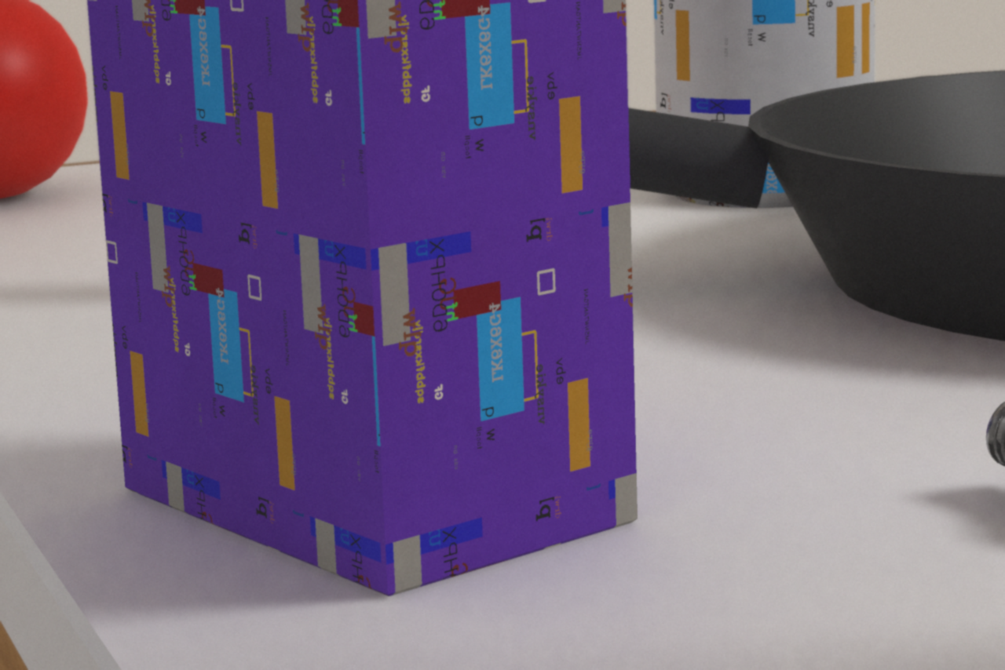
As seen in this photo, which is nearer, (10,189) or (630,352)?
(630,352)

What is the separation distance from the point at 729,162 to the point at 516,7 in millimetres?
229

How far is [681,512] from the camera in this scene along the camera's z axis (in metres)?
0.411

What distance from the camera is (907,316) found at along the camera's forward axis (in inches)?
21.94

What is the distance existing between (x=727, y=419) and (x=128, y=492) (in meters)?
0.130

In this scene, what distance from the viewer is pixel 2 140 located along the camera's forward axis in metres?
0.767

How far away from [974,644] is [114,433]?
0.214m

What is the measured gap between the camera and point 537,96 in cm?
37.4

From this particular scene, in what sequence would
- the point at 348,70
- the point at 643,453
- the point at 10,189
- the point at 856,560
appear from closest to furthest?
1. the point at 348,70
2. the point at 856,560
3. the point at 643,453
4. the point at 10,189

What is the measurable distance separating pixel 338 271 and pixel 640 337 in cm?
19.8

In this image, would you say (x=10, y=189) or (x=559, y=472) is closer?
(x=559, y=472)

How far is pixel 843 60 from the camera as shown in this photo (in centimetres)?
72.0

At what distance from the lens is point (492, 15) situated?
0.365 metres

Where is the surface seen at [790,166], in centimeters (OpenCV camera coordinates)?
(7.5, -4.4, 56.6)

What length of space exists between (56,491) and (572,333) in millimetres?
119

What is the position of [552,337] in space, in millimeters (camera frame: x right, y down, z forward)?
(9, 0, 385)

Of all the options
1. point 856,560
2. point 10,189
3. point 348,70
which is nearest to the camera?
point 348,70

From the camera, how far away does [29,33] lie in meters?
0.773

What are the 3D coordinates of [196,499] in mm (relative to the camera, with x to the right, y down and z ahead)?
(-58, 31, 415)

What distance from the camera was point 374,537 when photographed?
37.0 centimetres

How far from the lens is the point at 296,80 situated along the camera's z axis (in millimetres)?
365
